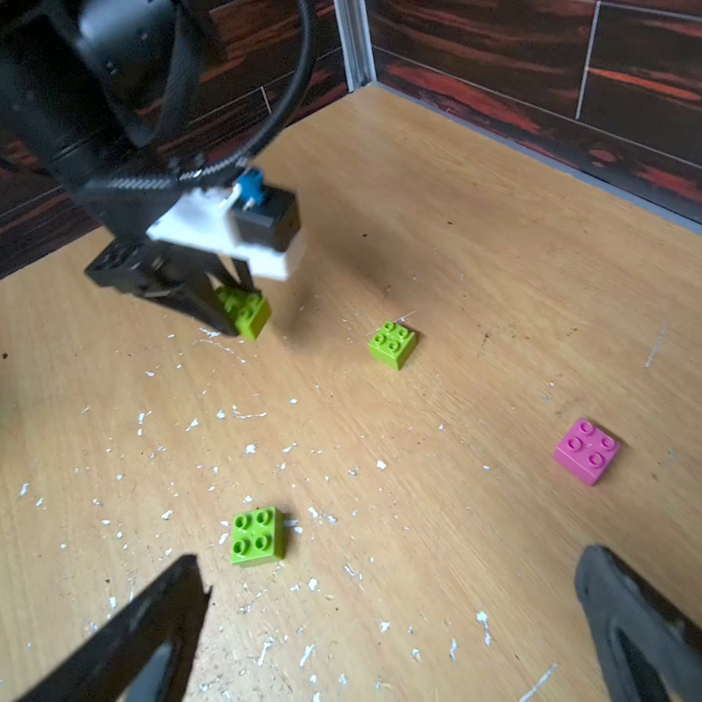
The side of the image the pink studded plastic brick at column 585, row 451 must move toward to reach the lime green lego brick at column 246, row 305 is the left.
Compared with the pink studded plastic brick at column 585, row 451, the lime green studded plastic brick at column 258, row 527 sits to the left in the photo.
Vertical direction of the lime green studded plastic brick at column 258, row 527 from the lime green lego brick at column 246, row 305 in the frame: down
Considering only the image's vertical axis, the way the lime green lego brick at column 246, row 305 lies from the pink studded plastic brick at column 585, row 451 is up.
